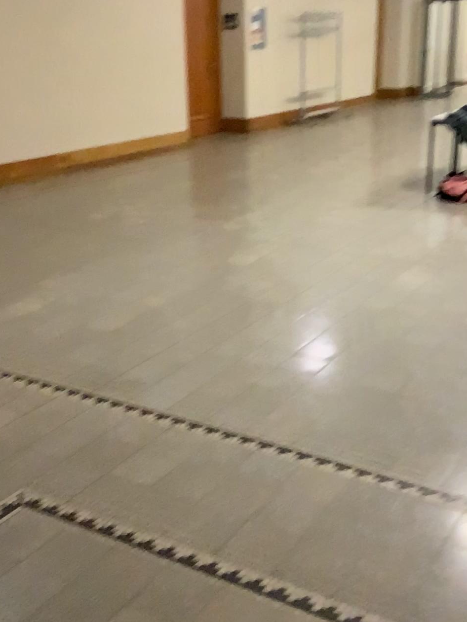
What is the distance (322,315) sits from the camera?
4490 millimetres

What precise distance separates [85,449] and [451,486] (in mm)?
1403

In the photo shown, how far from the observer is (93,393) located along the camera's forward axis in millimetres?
3598

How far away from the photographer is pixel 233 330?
4.30 m

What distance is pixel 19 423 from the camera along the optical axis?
336cm

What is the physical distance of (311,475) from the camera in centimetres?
292

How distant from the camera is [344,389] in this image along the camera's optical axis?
3.59 m

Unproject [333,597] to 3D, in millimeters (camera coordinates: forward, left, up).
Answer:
(2287, -289, -826)

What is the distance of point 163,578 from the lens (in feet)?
7.85

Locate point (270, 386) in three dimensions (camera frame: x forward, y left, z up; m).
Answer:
(3.64, -0.17, -0.35)

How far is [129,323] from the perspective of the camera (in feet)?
14.5

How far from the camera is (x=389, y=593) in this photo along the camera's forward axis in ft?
7.51

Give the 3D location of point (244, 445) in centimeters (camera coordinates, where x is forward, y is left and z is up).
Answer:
(313, -5, -53)
